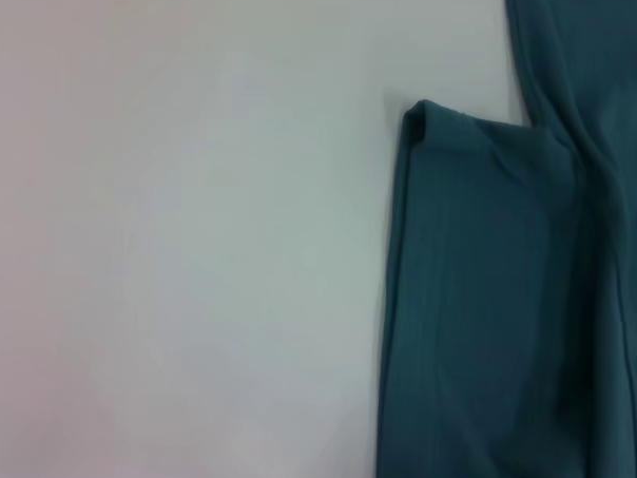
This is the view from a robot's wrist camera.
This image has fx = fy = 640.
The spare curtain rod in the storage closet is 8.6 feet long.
The point at (535, 74) and the point @ (485, 301): which one is nearer to the camera?
The point @ (485, 301)

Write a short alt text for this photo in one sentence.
Dark teal fabric with a folded edge beside a plain, pale surface.

Now determine: the point at (263, 326) or the point at (314, 103), which is farther from the camera?
The point at (314, 103)

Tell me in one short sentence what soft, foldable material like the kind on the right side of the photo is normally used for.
It is normally used for making things like clothing, curtains or covers.

Depth to the point at (93, 57), please. Give it in millimetres.
216 mm

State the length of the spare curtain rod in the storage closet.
8.6 feet

Is the point at (301, 321) more in the foreground than the point at (596, 0)?
Yes

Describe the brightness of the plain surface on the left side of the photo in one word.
Pale

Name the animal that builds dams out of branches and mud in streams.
The beaver

